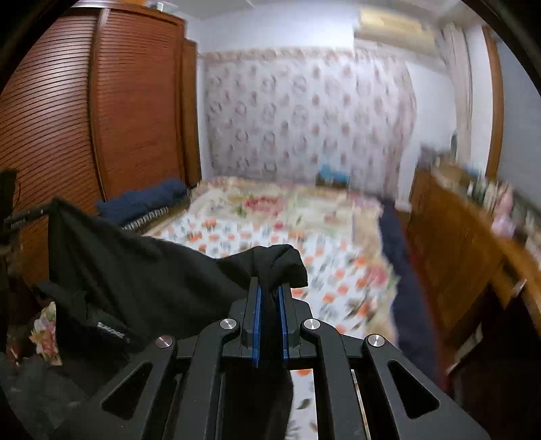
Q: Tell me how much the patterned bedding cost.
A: I can't tell what the bedding cost from the photo.
Q: Find the difference in distance from the camera, point (x=350, y=137) versus point (x=120, y=117). [inches]
A: By about 43.4 in.
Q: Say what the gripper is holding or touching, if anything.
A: The gripper is holding a piece of dark, black-looking cloth.
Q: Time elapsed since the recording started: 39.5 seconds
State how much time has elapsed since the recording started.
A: 39.5 seconds have elapsed since the recording started.
Q: Is the separation between the bed @ (x=271, y=233) and the camera under 30 in? Answer yes or no.
A: yes
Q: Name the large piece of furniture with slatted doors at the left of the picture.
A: It is a brown wooden wardrobe.
